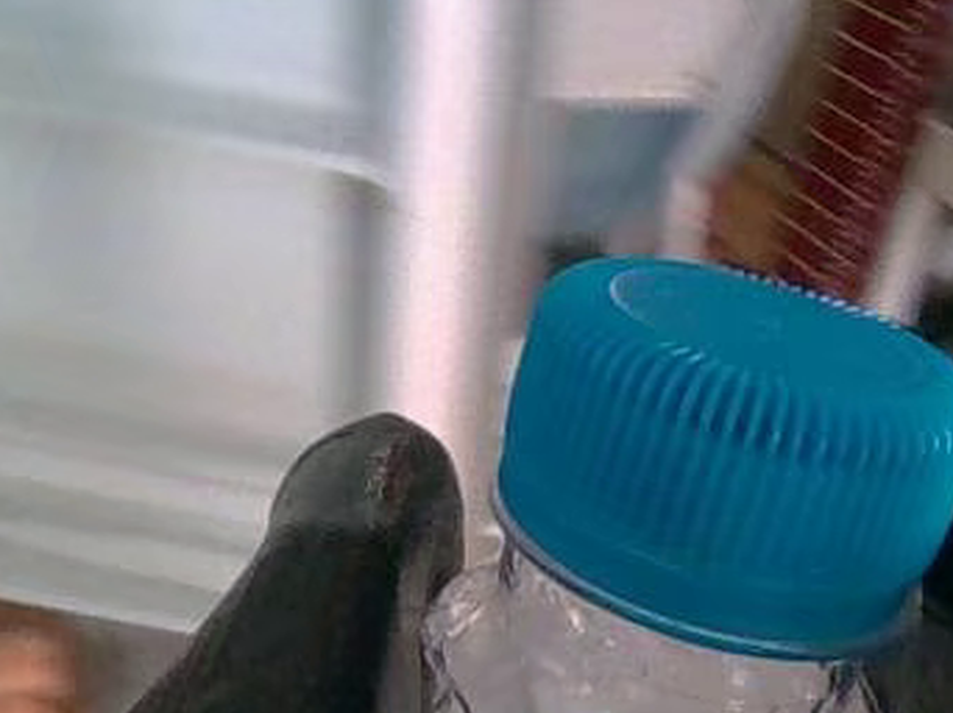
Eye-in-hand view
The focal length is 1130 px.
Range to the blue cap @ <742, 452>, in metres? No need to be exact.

0.06 m

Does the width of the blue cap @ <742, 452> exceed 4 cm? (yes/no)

no

